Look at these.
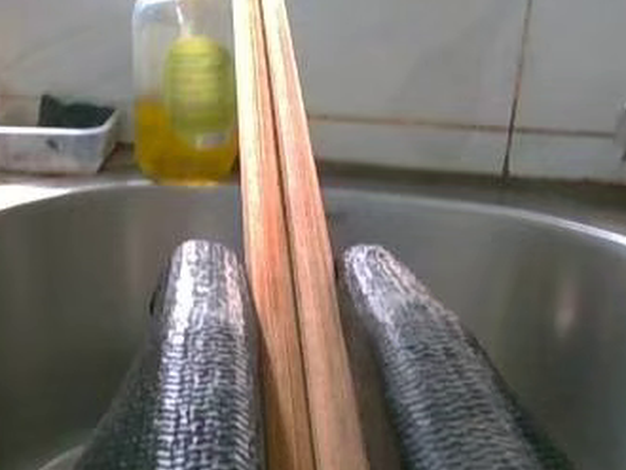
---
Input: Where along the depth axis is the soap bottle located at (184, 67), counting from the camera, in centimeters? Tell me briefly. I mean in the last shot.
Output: Close to 47.4cm.
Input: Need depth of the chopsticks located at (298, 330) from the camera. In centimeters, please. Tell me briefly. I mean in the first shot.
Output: 8.7cm.
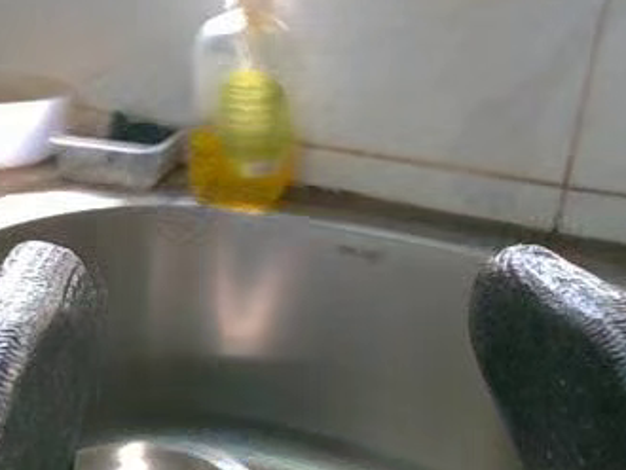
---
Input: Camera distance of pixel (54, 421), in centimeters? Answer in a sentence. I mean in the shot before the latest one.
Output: The camera is 47.7cm from pixel (54, 421).
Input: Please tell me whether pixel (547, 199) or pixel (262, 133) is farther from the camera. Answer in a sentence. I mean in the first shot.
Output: Pixel (547, 199) is the farther one.
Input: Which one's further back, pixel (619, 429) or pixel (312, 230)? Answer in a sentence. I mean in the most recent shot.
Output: Pixel (312, 230), it's more distant.
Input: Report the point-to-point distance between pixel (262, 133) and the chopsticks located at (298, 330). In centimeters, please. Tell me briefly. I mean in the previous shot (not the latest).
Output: approx 4.5cm
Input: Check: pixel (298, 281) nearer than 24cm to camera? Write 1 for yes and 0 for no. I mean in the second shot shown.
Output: 0
